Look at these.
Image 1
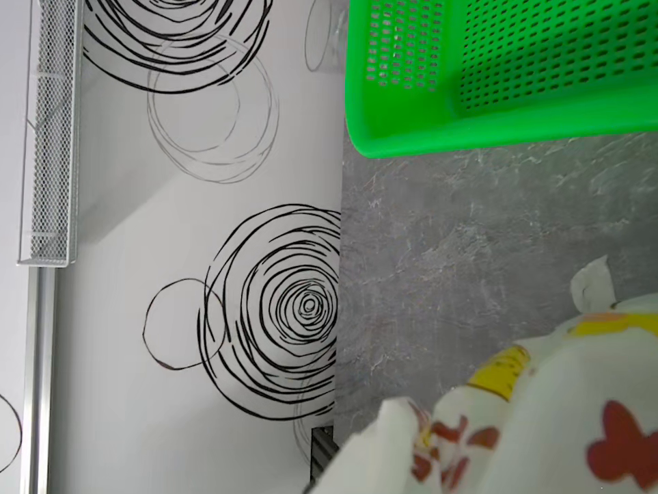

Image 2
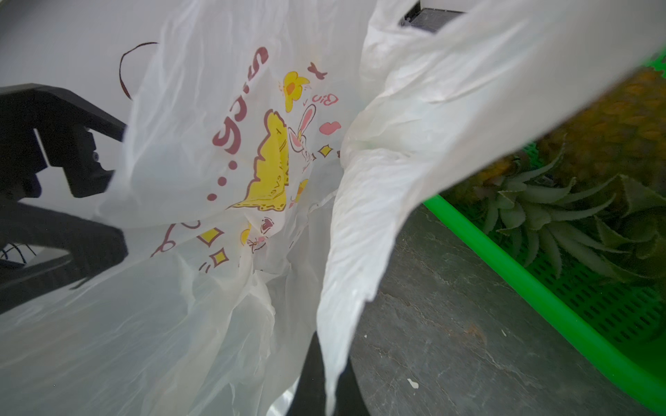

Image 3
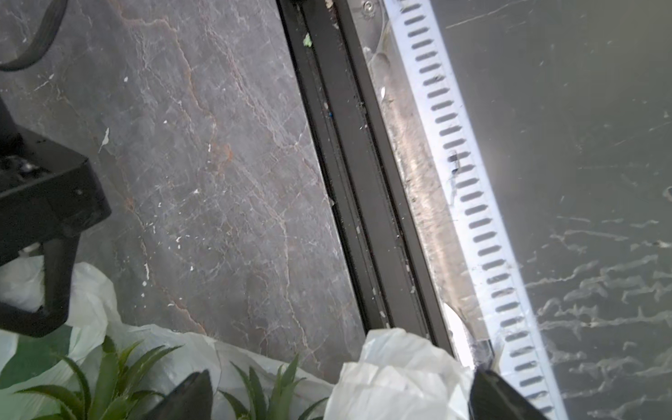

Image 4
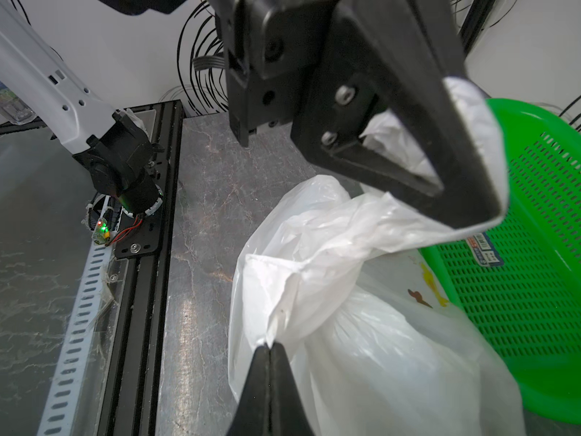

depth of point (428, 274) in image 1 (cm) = 46.2
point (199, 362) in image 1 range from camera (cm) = 67.1
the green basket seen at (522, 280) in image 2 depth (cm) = 17.3
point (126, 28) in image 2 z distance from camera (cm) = 37.1
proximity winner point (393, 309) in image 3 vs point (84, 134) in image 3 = point (393, 309) in image 3
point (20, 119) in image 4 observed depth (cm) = 55.2
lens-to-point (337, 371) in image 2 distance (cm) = 6.9
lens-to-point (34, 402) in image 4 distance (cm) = 26.4
